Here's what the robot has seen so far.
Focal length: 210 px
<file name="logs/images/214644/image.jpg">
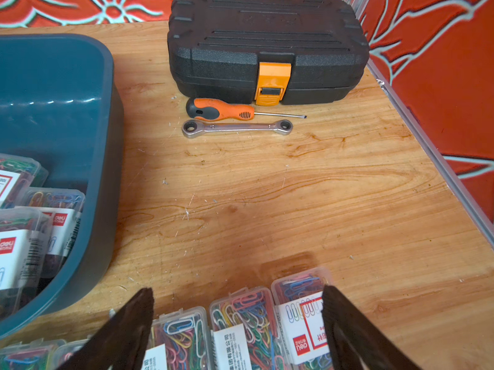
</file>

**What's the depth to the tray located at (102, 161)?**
roughly 146mm

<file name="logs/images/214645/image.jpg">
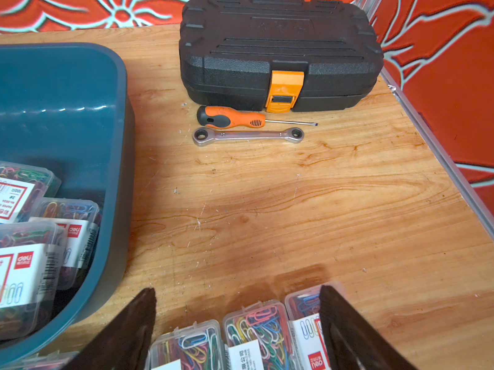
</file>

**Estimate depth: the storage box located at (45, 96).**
roughly 224mm

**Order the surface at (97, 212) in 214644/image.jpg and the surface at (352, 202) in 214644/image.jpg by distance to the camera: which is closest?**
the surface at (97, 212) in 214644/image.jpg

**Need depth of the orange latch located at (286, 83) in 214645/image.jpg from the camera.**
roughly 234mm

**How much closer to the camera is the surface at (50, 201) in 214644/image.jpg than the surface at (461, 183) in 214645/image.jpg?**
150mm

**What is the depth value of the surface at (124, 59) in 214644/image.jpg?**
roughly 299mm

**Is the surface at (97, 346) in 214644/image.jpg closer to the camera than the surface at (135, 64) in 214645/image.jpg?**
yes

